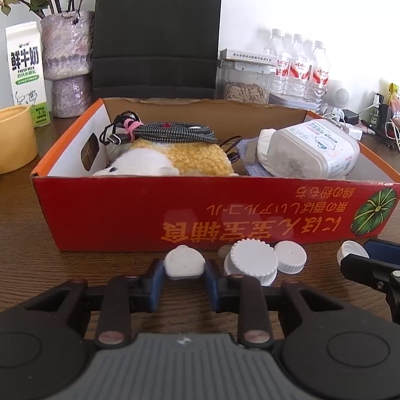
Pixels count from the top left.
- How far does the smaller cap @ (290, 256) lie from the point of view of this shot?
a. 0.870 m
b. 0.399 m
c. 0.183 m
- c
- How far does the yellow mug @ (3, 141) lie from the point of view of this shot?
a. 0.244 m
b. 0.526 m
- a
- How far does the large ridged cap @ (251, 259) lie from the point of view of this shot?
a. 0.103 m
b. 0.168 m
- b
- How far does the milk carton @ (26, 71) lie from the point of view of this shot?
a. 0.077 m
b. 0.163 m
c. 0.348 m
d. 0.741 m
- c
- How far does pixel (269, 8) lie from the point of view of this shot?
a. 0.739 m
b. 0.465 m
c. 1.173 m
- b
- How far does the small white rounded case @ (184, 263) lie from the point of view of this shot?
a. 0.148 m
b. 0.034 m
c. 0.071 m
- a
